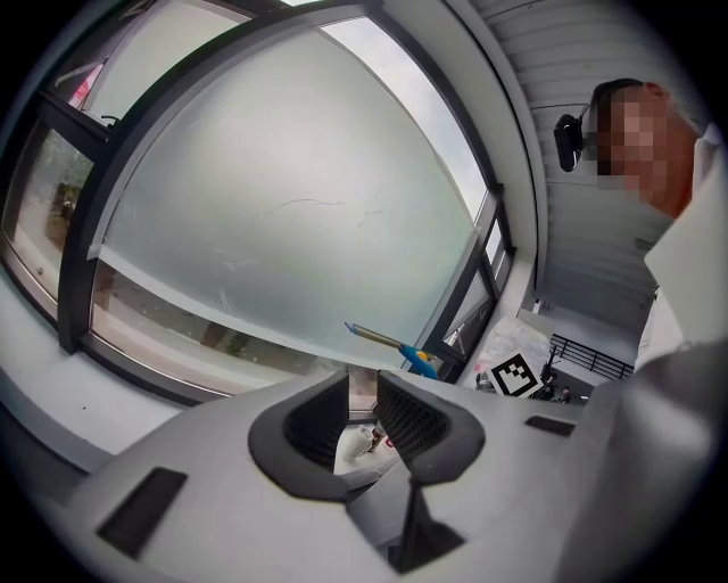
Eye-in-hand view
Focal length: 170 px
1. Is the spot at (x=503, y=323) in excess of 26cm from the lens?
Yes
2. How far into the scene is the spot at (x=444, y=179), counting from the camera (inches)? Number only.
34.6
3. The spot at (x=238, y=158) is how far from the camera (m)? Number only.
0.396
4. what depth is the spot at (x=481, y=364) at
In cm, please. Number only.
60.5
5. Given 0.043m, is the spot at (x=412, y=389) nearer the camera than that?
No
